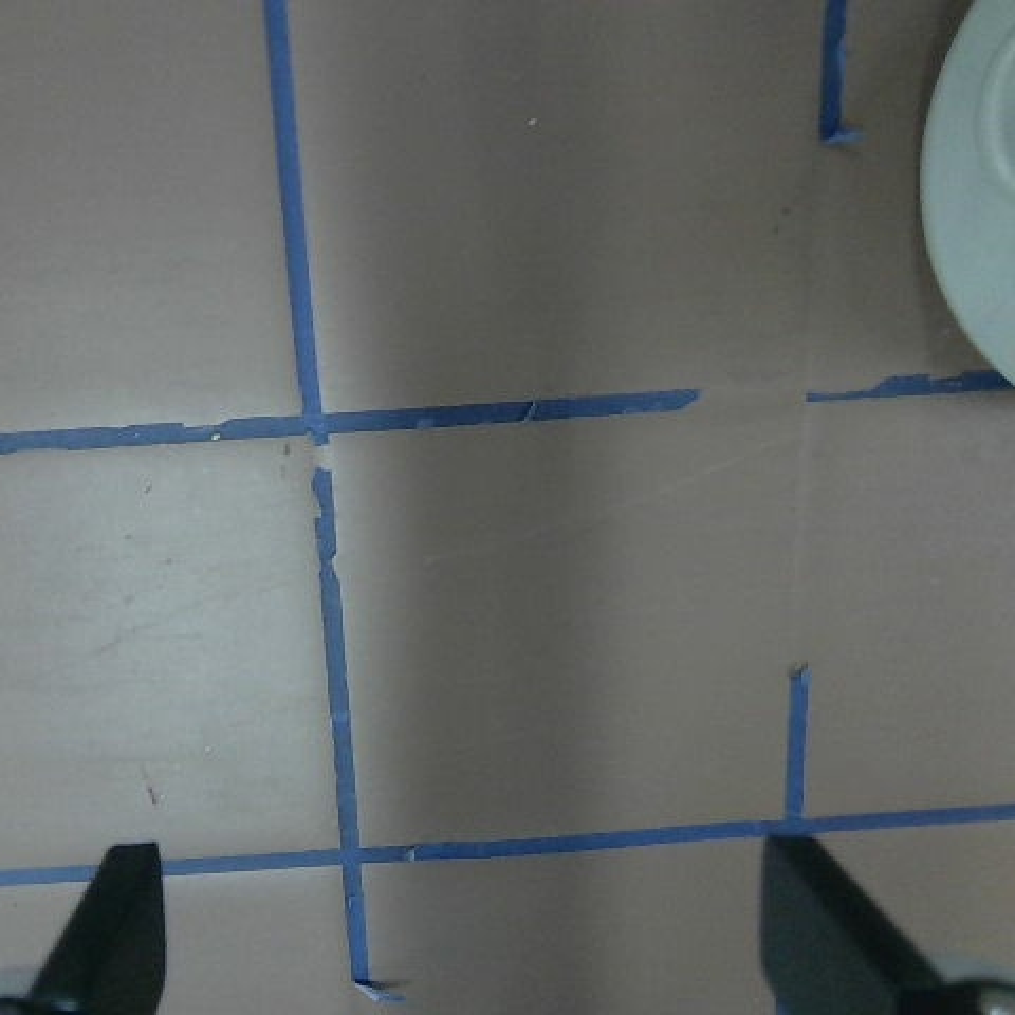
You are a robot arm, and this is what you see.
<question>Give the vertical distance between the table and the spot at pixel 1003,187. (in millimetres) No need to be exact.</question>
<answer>~21 millimeters</answer>
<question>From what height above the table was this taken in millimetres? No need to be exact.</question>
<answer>~462 millimeters</answer>
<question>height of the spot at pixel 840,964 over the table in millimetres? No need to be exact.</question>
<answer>~365 millimeters</answer>
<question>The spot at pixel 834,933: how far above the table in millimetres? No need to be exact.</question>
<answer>~363 millimeters</answer>
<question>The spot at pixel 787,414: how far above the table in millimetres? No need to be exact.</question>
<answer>~0 millimeters</answer>
